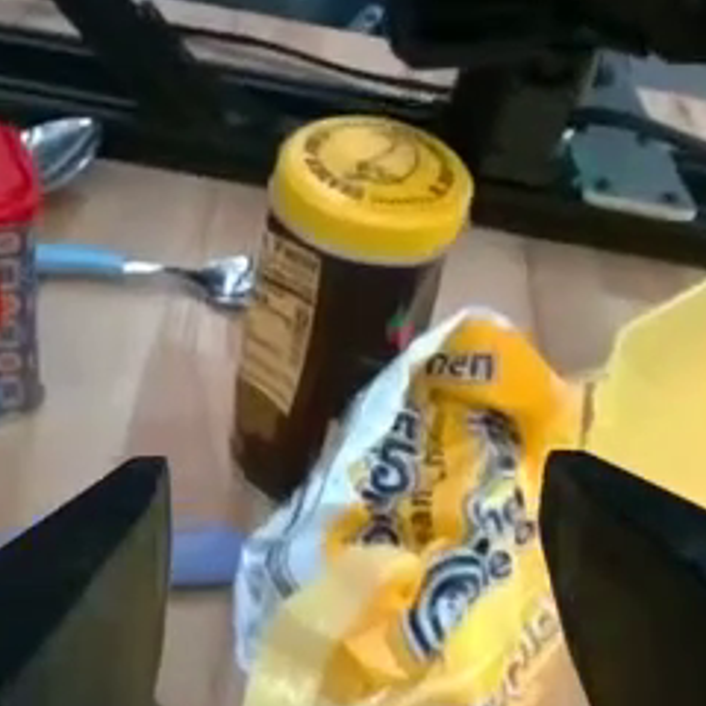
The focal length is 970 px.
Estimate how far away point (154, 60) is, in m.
0.395
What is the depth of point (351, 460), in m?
0.187
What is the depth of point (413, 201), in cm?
22.5
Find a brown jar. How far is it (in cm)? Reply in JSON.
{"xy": [351, 295], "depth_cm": 23.4}
